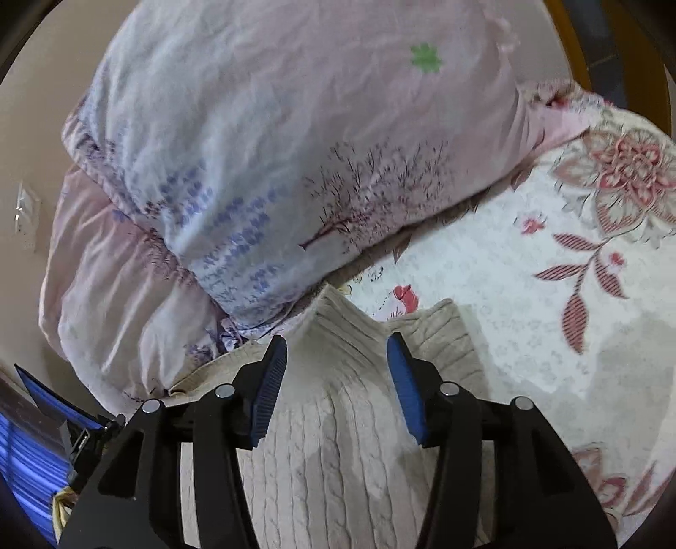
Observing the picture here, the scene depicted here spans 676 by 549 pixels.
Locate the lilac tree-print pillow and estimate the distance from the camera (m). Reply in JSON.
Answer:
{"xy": [275, 169], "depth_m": 0.172}

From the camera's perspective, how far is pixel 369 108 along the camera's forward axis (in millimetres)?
144

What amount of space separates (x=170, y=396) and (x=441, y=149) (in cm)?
46.3

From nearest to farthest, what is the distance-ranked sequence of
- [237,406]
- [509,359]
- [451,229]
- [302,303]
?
[237,406] → [509,359] → [451,229] → [302,303]

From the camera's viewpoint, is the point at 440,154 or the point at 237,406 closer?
the point at 237,406

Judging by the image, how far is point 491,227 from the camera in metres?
0.179

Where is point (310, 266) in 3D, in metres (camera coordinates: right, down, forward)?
(-0.024, -0.009, 0.234)

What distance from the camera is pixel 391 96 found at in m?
0.139

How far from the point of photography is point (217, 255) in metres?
0.227

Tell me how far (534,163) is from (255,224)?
264mm

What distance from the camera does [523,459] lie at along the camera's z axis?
0.136 ft

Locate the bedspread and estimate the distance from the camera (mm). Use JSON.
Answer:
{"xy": [549, 338], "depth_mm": 112}

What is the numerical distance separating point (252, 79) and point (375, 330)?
18.6 cm

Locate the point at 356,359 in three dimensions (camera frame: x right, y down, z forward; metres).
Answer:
(0.012, 0.051, 0.154)

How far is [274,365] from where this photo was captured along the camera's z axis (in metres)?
0.096

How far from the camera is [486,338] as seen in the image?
0.141 metres

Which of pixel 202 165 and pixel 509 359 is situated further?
pixel 202 165

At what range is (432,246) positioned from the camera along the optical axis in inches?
8.20

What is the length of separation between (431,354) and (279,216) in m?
0.148
